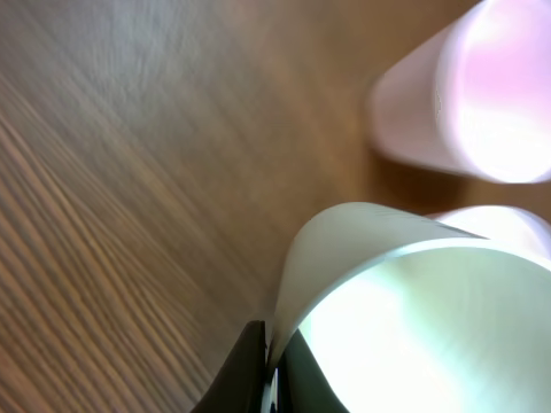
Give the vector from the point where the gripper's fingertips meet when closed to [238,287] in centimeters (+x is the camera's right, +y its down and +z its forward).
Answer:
(-2.0, 1.3, 12.0)

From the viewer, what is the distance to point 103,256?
0.644 ft

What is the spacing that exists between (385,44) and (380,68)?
0.047 feet

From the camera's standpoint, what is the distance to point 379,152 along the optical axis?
227 millimetres

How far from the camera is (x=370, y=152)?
226mm

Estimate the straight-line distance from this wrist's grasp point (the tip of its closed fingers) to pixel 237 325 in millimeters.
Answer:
130

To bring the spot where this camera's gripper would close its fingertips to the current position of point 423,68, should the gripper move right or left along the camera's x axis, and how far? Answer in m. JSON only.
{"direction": "right", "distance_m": 0.066}

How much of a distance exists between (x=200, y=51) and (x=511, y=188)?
8.68 inches

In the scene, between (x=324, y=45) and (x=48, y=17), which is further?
(x=324, y=45)

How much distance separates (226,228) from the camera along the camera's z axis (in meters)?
0.210

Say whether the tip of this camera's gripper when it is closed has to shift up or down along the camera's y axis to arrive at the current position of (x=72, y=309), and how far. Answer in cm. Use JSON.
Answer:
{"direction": "down", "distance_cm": 2.0}

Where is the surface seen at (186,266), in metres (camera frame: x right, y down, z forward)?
(-0.049, 0.034, 0.207)

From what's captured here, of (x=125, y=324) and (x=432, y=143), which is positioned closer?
(x=432, y=143)

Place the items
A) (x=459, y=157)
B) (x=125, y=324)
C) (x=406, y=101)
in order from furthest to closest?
(x=125, y=324) > (x=406, y=101) > (x=459, y=157)

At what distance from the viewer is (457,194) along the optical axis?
0.243 metres

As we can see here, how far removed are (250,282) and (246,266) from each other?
10 millimetres

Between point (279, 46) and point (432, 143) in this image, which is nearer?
point (432, 143)

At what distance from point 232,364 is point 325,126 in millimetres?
170

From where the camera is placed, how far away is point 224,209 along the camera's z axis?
0.685 feet

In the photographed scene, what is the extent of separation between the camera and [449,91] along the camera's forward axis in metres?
0.141

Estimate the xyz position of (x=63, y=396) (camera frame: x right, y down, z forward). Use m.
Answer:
(-0.115, 0.103, 0.199)

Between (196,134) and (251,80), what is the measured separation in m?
0.042

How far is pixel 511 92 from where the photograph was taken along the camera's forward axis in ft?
0.579

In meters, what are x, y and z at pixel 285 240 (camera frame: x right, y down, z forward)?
(0.006, 0.020, 0.219)

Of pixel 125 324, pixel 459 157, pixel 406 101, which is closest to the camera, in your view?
pixel 459 157

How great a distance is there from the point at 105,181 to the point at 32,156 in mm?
36

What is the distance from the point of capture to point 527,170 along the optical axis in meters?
0.154
